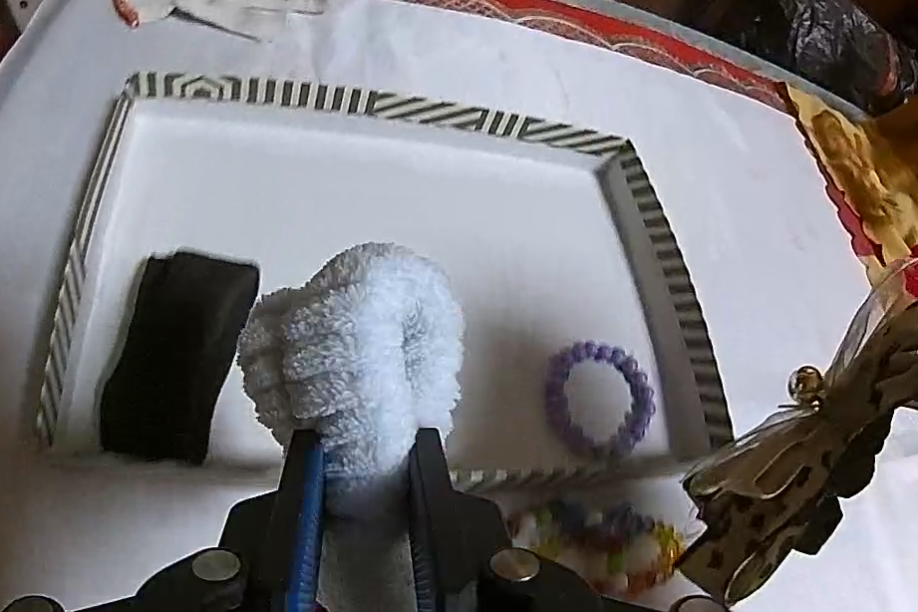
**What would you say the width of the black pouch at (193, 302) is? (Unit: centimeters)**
4.6 cm.

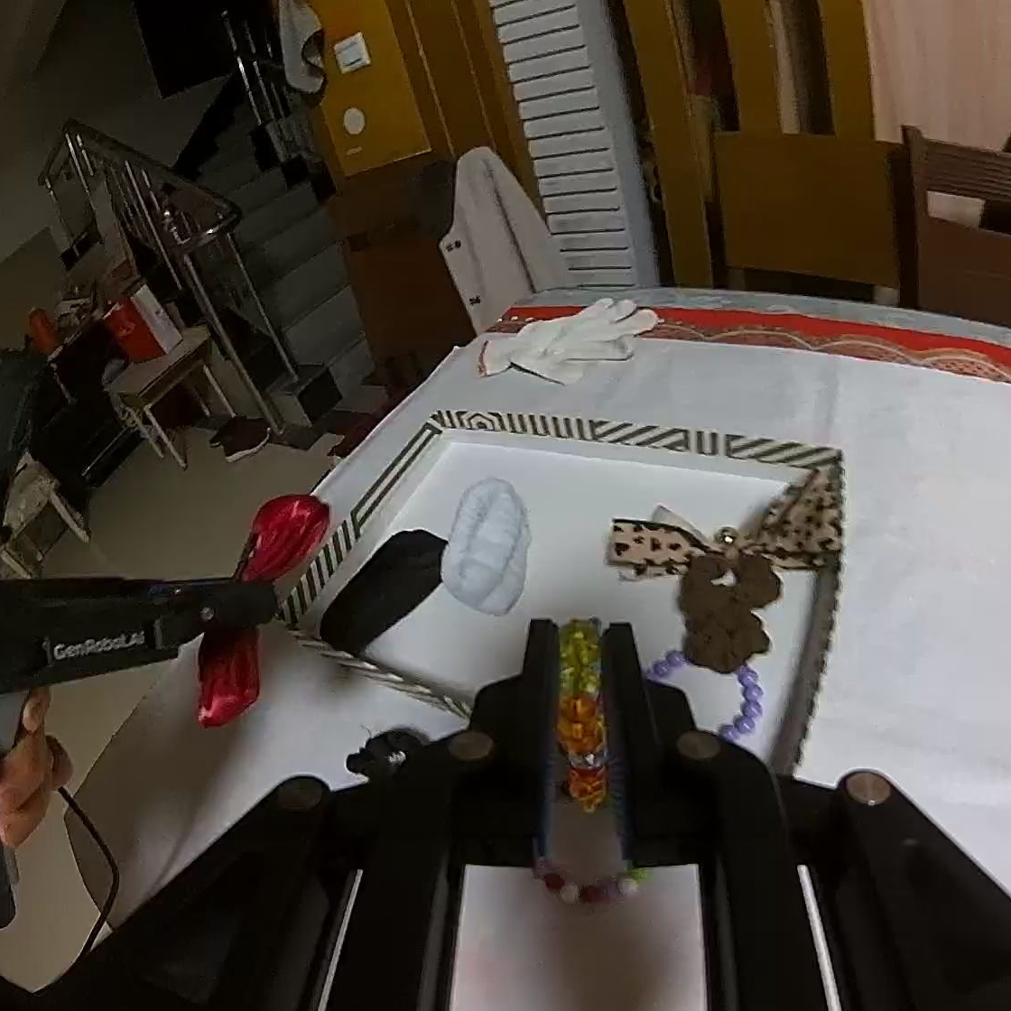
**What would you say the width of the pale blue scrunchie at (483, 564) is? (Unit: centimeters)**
5.0 cm.

